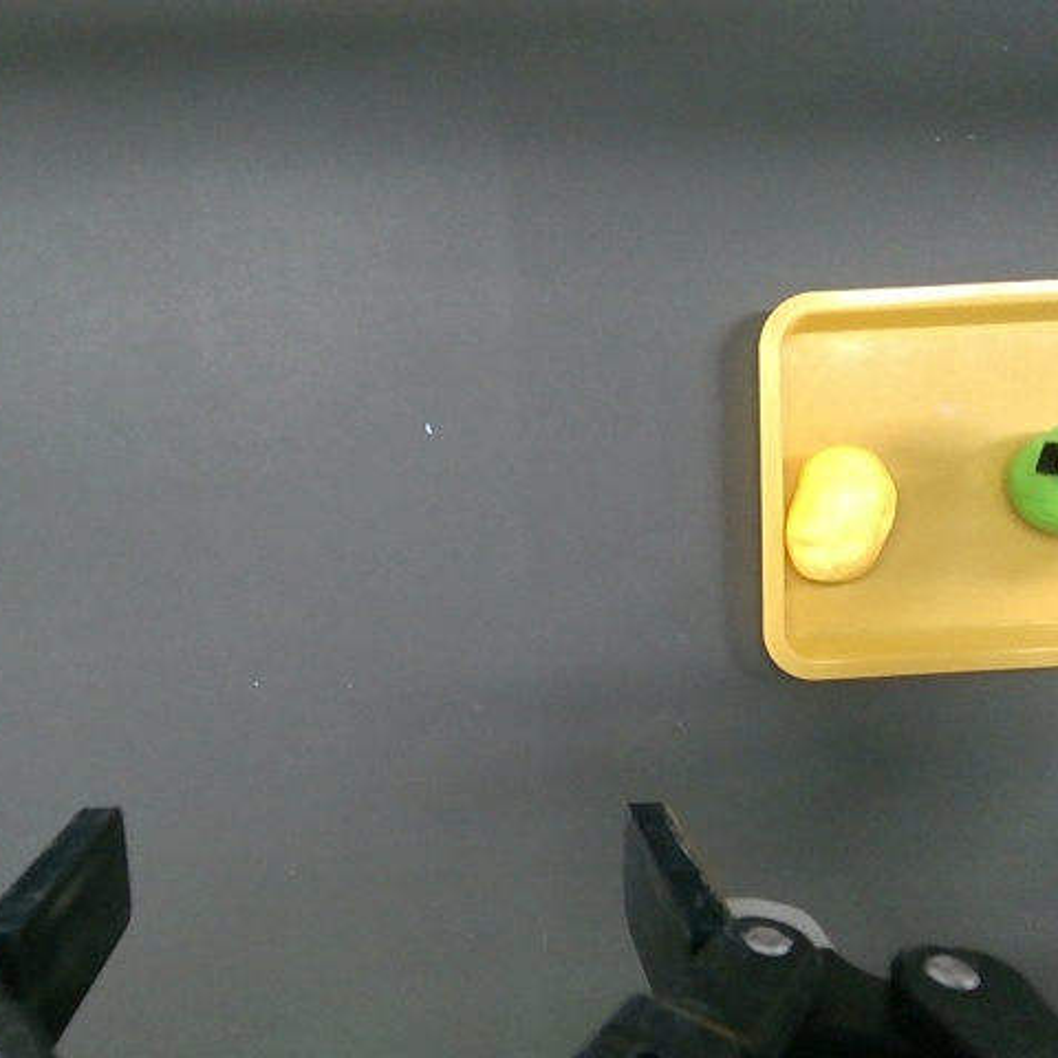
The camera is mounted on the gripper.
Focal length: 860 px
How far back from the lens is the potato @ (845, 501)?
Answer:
54.4 centimetres.
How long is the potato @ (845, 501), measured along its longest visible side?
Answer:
8.8 centimetres.
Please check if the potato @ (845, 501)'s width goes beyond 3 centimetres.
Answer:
Yes.
